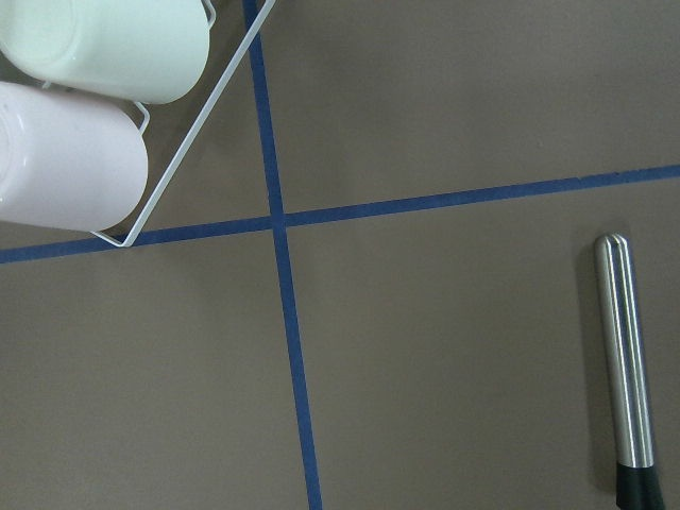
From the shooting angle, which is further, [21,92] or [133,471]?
[133,471]

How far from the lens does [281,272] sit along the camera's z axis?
0.372m

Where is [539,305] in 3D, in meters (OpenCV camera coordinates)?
(0.153, 0.037, 0.382)

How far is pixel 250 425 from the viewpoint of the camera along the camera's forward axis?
0.373m

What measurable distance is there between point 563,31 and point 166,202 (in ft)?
1.083

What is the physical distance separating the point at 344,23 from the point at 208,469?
0.350 meters

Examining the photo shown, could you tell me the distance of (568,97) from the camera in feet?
1.252

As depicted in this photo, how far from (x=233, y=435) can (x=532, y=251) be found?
0.268 metres

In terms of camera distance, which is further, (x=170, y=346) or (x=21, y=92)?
(x=170, y=346)

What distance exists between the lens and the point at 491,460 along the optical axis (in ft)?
1.252

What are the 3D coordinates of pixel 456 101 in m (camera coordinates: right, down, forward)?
(0.088, -0.119, 0.377)

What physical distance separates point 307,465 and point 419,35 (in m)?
0.337

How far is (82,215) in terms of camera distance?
0.820 ft

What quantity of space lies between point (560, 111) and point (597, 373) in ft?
0.676

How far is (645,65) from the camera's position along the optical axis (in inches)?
15.12

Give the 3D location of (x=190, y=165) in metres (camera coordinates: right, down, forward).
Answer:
(-0.111, -0.069, 0.368)

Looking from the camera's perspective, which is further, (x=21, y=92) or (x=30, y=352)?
(x=30, y=352)

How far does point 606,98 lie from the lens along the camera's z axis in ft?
1.256

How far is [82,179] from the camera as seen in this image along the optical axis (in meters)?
0.236

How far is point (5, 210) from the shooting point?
0.697 feet

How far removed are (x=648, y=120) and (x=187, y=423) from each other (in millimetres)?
424
